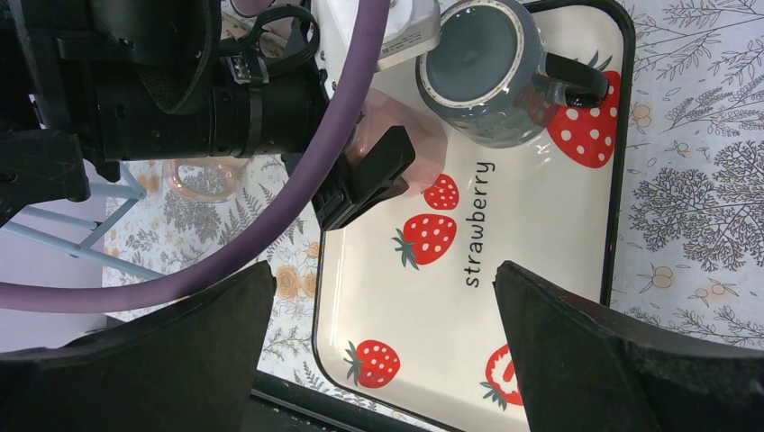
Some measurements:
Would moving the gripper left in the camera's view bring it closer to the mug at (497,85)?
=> no
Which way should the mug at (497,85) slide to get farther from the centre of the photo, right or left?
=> right
